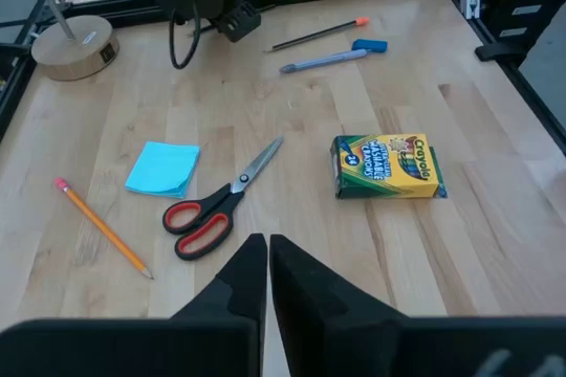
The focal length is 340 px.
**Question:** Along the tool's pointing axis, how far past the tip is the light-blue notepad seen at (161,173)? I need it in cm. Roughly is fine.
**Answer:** 31 cm

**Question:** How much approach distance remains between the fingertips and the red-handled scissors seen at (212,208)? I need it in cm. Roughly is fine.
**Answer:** 26 cm

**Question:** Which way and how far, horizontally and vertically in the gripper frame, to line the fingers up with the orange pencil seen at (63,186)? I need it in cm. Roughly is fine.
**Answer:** 23 cm left, then 8 cm down

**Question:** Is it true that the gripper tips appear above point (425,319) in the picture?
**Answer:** yes

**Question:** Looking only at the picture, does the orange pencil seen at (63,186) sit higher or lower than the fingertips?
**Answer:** higher

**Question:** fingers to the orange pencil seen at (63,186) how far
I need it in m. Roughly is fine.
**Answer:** 0.39 m

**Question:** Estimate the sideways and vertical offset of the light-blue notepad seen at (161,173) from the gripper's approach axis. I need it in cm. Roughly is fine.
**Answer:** 10 cm left, then 7 cm down

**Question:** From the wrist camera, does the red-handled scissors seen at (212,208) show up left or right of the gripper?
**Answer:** left

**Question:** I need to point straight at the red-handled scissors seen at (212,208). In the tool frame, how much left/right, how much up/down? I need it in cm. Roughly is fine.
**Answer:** 4 cm left, then 9 cm down

